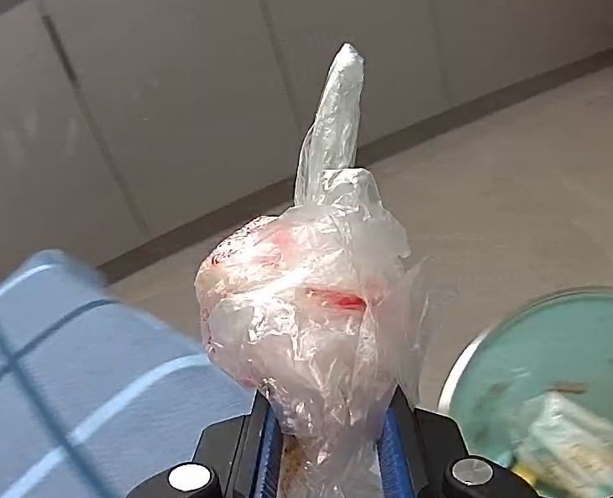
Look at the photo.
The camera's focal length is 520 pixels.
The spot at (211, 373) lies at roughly 28 cm from the camera.
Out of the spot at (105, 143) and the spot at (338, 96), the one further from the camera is the spot at (105, 143).
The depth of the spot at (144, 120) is 104 cm.
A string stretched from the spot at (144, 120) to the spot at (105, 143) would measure 10 cm.
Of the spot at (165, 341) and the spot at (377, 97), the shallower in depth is the spot at (165, 341).
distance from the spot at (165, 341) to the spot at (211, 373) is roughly 5 cm
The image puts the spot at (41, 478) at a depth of 24 cm.
